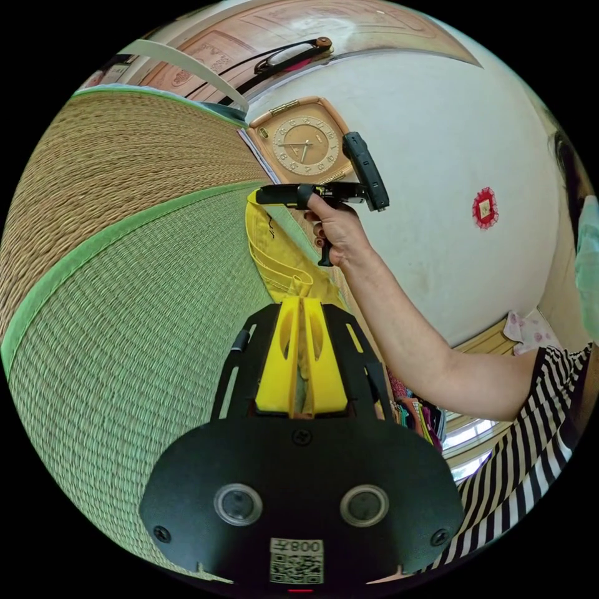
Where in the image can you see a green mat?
(125, 349)

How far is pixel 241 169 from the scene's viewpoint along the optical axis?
0.29 m

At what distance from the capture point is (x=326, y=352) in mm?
82

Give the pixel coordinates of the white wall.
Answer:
(449, 125)

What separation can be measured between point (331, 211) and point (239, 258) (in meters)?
0.13

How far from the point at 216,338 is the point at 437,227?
0.98 metres

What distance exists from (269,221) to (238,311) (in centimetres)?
21.0

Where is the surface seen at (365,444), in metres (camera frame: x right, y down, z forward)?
(0.020, 0.044, 0.043)

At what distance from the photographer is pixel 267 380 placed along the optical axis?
7.0 cm

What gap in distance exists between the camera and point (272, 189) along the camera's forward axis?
0.721 ft

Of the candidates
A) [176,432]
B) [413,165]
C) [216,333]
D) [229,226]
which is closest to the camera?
[176,432]

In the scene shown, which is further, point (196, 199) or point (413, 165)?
point (413, 165)

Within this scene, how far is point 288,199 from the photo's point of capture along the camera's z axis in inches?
8.76

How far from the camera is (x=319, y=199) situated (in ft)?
0.69

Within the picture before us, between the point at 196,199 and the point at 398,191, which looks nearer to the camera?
the point at 196,199

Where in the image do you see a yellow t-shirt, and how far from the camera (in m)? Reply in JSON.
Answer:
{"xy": [274, 249], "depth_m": 0.284}

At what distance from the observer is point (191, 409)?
8.5 cm

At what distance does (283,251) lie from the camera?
310mm

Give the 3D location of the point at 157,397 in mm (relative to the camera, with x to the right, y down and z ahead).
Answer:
(-82, 52, 70)

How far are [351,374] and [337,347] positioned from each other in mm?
16
